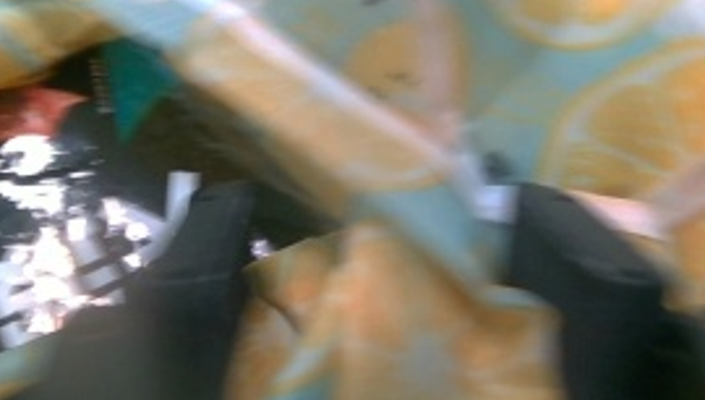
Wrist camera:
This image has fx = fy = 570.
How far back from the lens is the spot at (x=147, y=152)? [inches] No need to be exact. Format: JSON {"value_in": 4}
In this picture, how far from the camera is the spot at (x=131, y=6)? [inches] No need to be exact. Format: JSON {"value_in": 4}
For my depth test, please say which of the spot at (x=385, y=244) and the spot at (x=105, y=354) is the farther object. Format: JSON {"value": "spot at (x=385, y=244)"}
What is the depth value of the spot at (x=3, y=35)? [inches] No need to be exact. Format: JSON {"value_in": 4}
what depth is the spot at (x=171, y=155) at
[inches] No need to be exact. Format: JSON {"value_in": 4}
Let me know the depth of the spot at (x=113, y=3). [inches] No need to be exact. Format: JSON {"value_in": 4}
